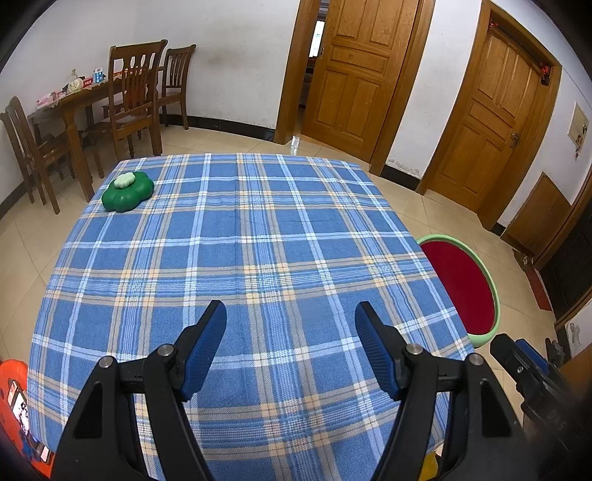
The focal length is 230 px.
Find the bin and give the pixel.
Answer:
(492, 292)

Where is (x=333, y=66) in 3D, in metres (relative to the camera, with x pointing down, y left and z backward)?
(-1.613, -0.360, -1.566)

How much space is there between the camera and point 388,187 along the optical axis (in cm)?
170.4

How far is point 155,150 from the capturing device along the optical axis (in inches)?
54.71

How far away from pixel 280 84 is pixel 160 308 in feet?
6.310

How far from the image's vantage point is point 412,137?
1480mm

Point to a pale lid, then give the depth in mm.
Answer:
[124, 180], 274 mm

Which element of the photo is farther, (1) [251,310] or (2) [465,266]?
(2) [465,266]

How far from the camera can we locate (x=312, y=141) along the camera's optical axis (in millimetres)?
2086

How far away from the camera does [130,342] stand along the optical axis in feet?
0.538

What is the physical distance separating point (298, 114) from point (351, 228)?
2310 millimetres

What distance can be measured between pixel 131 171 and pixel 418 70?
1.826 metres

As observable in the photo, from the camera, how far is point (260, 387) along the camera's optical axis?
16.6cm

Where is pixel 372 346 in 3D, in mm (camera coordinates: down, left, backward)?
(45, -35, -88)

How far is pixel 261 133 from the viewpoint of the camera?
188.9 centimetres

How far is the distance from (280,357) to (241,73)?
2118 millimetres

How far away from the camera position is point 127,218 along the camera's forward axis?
0.270m

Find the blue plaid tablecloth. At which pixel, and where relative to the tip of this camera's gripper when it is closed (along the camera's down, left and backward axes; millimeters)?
[259,237], offset (-44, 43, -158)

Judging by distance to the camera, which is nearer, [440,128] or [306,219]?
[306,219]

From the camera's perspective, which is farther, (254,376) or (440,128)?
(440,128)
